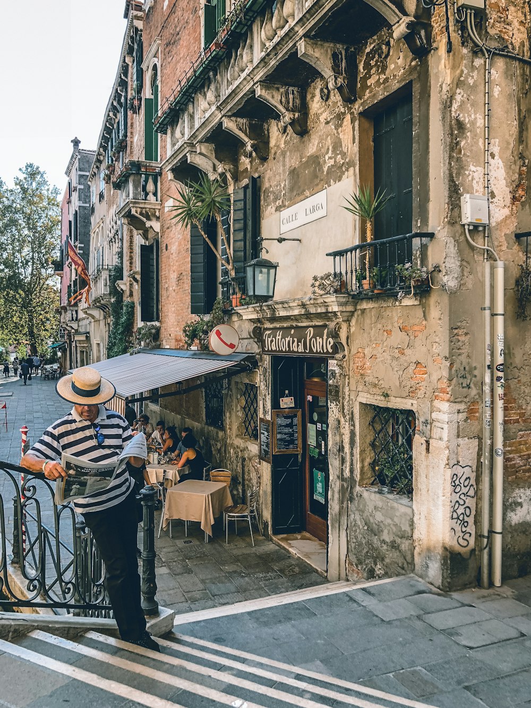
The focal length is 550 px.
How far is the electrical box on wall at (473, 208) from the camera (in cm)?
498.4
